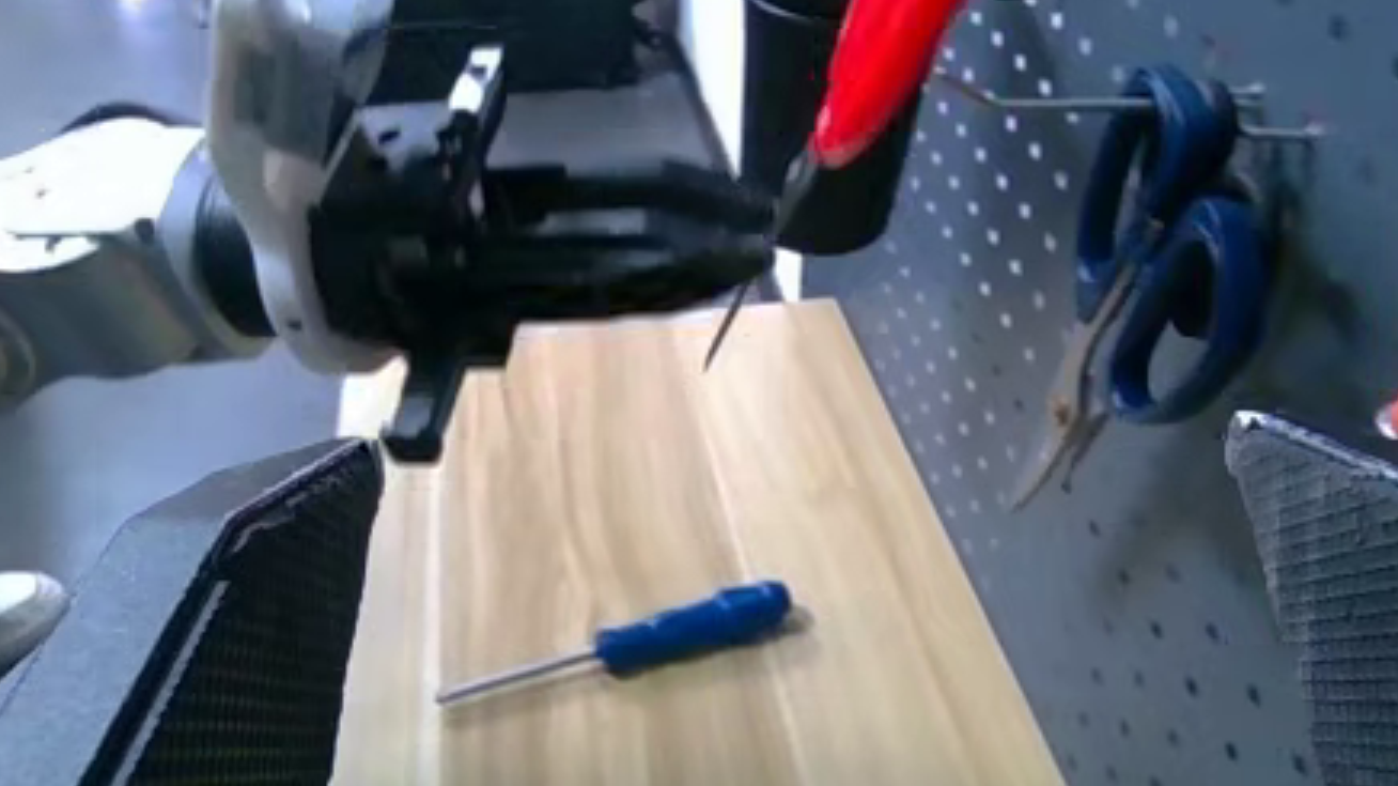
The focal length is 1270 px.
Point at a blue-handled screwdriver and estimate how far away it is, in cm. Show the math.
Position in the image: (745, 614)
Endpoints: (445, 691), (789, 603)
Apparent size = √((789 − 445)² + (691 − 603)²) = 355 px
True size ≈ 14.3 cm
Depth = focal length × true size ÷ apparent size = 1270 × 14.3 ÷ 355 = 51.2 cm
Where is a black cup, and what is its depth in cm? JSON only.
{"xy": [793, 4], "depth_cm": 42.0}
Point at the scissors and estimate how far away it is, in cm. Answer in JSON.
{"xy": [1184, 261], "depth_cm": 29.9}
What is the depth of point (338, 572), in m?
0.094
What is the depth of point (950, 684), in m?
0.502
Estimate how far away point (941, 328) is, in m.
0.566
